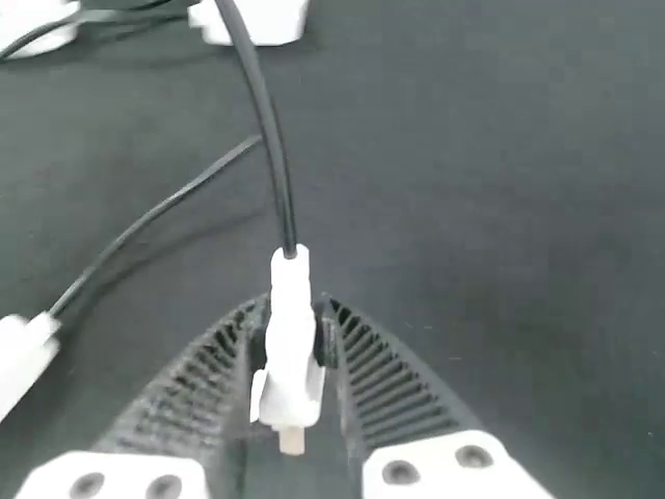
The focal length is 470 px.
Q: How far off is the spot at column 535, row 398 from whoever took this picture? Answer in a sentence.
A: The spot at column 535, row 398 appears at a camera distance of 22.2 cm.
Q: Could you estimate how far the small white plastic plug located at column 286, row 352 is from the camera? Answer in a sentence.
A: The camera is separated from the small white plastic plug located at column 286, row 352 by 11.9 cm.
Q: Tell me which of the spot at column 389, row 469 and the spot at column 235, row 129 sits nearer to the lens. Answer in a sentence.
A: Of the spot at column 235, row 129 and the spot at column 389, row 469, the one nearer the lens is the spot at column 389, row 469.
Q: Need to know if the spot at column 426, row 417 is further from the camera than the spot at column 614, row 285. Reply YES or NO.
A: NO
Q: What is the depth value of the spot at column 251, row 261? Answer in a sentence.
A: The distance from the camera to the spot at column 251, row 261 is 23.9 cm.
